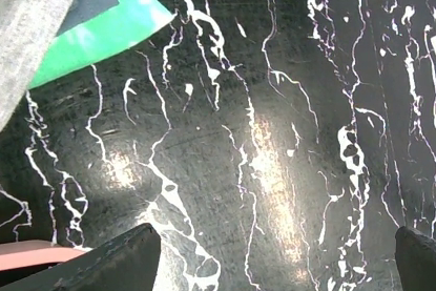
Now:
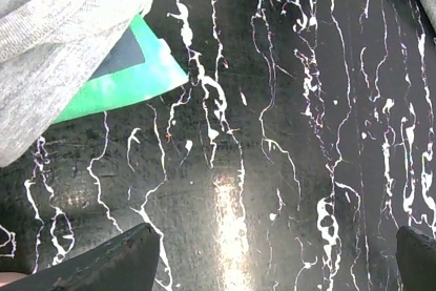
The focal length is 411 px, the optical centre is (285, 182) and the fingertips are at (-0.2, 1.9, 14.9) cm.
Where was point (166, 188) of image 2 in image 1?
[172, 138]
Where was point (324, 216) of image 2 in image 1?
[346, 146]
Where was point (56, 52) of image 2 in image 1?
[15, 6]
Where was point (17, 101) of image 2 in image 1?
out of view
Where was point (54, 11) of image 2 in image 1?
out of view
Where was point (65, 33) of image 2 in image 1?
out of view
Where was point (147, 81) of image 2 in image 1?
[128, 25]
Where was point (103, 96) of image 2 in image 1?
[83, 48]
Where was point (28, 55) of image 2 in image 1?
out of view
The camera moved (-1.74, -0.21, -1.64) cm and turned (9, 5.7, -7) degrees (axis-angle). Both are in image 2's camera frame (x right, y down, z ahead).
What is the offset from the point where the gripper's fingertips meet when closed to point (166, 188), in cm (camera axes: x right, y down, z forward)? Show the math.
Match in image 1: (172, 138)
Lens distortion: small
With the camera's turn undone = (172, 138) rotated by (-9, -5.7, 7) degrees = (130, 186)
Parallax in x = 130 - 166 = -36 px
Pixels from centre = 130 - 285 = -155 px
Depth = (focal length * move right - pixels from centre * move ahead) / parallax = (411 * (-1.74) - (-155) * (-1.64)) / (-36) = (-715.14 - 254.2) / (-36) = -969.34 / (-36) = 26.9 cm
Right of the camera = (x - centre x) * depth / focal length = (166 - 285) * 26.9 / 411 = -7.8 cm
Down from the camera = (y - centre y) * depth / focal length = (188 - 182) * 26.9 / 411 = 0.4 cm
From the fingertips = (right, down, depth) - fingertips = (-7.8, 0.4, 26.9) - (-0.2, 1.9, 14.9) = (-7.6, -1.5, 12.0) cm
Between the fingers? no
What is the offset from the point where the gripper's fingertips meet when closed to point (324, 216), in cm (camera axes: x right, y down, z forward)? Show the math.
Match in image 1: (346, 146)
Lens distortion: small
With the camera's turn undone = (346, 146) rotated by (-9, -5.7, 7) degrees = (305, 216)
Parallax in x = 305 - 324 = -19 px
Pixels from centre = 305 - 285 = 20 px
Depth = (focal length * move right - pixels from centre * move ahead) / parallax = (411 * (-1.74) - 20 * (-1.64)) / (-19) = (-715.14 - (-32.8)) / (-19) = -682.34 / (-19) = 35.9 cm
Right of the camera = (x - centre x) * depth / focal length = (324 - 285) * 35.9 / 411 = 3.4 cm
Down from the camera = (y - centre y) * depth / focal length = (216 - 182) * 35.9 / 411 = 3.0 cm
From the fingertips = (right, down, depth) - fingertips = (3.4, 3.0, 35.9) - (-0.2, 1.9, 14.9) = (3.6, 1.1, 21.0) cm
Between the fingers? no
